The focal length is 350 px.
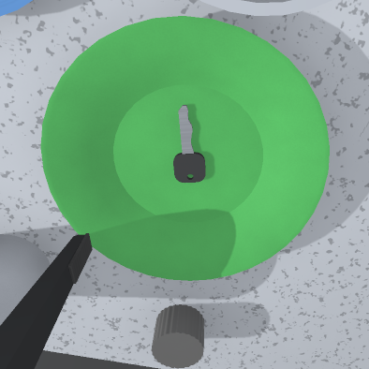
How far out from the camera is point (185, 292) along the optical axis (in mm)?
272

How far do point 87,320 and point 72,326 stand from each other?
0.046 ft

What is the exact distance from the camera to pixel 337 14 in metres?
0.18

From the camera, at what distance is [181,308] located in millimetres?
274

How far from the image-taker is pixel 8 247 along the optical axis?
24.3 cm

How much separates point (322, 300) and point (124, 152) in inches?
7.35

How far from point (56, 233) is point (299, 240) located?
0.552 ft

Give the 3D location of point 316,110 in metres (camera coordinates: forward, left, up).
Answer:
(0.181, -0.070, 0.039)

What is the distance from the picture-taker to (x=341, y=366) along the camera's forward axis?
0.30 meters

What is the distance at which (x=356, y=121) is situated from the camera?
202mm

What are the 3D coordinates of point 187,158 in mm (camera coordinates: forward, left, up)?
(213, -2, 16)

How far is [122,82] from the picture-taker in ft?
0.63

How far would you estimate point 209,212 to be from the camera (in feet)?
0.77

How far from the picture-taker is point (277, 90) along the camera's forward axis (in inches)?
7.21

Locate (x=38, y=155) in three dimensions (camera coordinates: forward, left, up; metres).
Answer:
(0.227, 0.089, 0.018)
